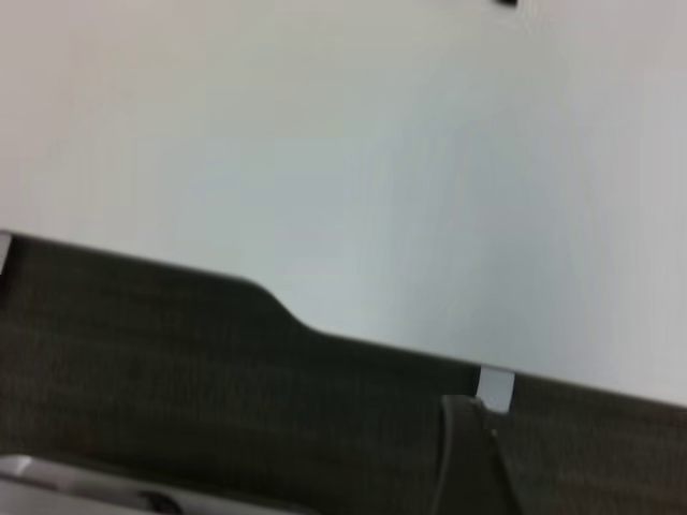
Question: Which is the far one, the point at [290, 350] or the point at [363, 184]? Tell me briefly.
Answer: It would be the point at [290, 350].

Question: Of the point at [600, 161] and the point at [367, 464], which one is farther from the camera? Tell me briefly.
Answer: Looks like the point at [367, 464].

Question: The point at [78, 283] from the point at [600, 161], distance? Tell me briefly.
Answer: My estimate is 102.6cm.

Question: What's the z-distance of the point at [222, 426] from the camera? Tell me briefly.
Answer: About 117.8cm from the camera.

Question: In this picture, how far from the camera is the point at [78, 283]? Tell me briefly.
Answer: Roughly 122.4cm from the viewpoint.

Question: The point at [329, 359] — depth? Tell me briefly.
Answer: Estimated at 118.5cm.

